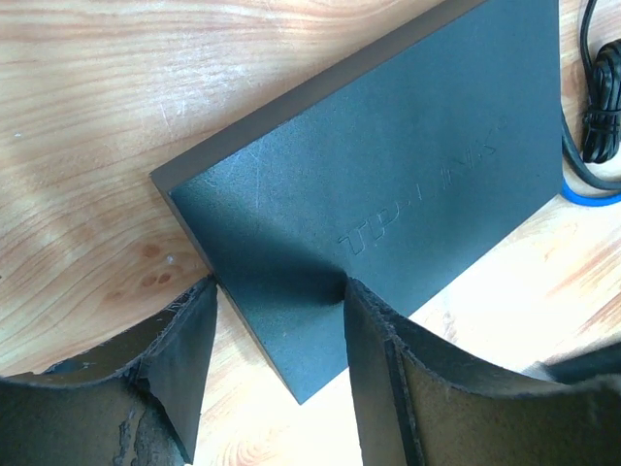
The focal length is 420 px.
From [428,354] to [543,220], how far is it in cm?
20.9

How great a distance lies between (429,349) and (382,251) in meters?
0.07

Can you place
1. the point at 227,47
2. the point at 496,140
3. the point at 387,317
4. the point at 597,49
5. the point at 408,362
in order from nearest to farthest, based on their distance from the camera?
the point at 408,362 → the point at 387,317 → the point at 227,47 → the point at 496,140 → the point at 597,49

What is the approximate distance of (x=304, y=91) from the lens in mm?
136

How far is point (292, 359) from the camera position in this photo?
149mm

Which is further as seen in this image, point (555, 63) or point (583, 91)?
point (583, 91)

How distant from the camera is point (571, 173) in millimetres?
254

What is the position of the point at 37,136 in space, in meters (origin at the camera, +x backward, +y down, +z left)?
(-0.107, -0.026, 0.073)

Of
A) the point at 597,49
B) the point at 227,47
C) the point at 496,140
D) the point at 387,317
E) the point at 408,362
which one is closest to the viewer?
the point at 408,362

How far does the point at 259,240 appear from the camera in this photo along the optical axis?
126 millimetres

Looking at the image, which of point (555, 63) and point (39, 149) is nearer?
point (39, 149)

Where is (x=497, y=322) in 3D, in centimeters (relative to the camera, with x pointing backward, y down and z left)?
(-26.7, 5.6, -11.5)

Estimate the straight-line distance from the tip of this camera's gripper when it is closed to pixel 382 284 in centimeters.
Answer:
4.0

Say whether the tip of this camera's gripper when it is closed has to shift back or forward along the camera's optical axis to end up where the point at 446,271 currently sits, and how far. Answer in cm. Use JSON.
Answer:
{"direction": "forward", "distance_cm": 2.8}

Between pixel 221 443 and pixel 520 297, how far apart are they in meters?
0.20

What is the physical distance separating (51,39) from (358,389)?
0.12m

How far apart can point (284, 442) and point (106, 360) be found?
0.15 meters

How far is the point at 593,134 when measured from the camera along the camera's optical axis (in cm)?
23.8

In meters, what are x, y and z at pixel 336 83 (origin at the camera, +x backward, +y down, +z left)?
(-0.130, -0.046, -0.008)

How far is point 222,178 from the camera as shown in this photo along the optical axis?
11.3 centimetres

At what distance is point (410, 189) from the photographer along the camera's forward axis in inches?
5.96

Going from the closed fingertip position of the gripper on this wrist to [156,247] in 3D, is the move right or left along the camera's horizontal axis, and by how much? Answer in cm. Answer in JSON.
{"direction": "left", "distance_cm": 3.9}

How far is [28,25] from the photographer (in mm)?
99

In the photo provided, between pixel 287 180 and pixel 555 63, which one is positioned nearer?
pixel 287 180

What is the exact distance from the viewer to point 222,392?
0.17 meters

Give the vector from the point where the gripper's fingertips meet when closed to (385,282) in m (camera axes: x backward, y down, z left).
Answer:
(-0.011, 0.000, -0.040)

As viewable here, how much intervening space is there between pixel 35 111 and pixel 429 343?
114 mm
